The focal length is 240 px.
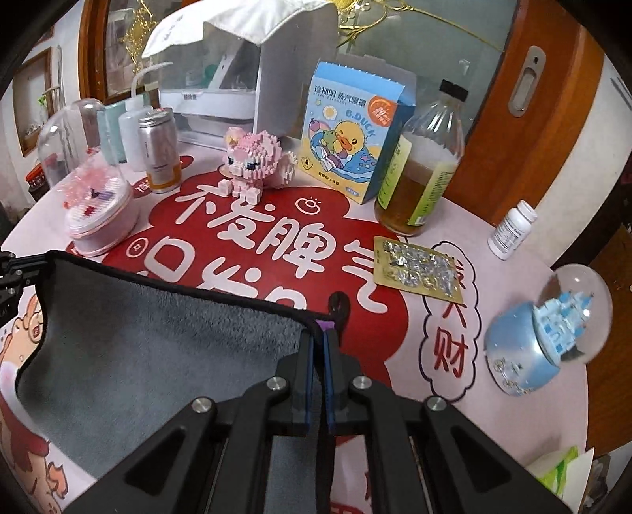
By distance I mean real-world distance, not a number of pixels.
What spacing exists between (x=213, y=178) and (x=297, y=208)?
0.450 ft

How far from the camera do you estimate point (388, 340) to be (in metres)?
0.206

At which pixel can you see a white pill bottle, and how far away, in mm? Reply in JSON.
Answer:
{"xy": [512, 229], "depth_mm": 282}

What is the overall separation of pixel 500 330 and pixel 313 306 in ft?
0.648

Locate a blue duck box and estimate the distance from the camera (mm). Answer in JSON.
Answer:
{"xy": [352, 131], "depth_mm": 259}

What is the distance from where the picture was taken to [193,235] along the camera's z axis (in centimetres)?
23.8

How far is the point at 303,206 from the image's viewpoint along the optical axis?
0.972ft

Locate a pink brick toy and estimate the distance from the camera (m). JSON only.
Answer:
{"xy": [253, 162], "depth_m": 0.246}

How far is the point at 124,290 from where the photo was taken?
6.80 inches

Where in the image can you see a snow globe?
(549, 336)

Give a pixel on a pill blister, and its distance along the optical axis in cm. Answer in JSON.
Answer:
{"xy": [419, 269], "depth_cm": 25.8}

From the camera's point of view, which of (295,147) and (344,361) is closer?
(344,361)

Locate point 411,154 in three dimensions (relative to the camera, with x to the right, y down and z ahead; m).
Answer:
(0.099, -0.123, 0.218)

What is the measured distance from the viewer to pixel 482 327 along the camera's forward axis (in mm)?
232

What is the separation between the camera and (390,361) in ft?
0.636

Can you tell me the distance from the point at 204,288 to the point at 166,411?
115mm

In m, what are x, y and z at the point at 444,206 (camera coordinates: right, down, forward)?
(0.224, -0.115, 0.374)

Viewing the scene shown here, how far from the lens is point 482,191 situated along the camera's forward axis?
1.223 feet

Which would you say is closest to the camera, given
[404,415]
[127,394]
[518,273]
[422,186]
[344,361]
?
[404,415]

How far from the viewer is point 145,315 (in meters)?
0.168

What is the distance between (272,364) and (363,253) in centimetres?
15.8
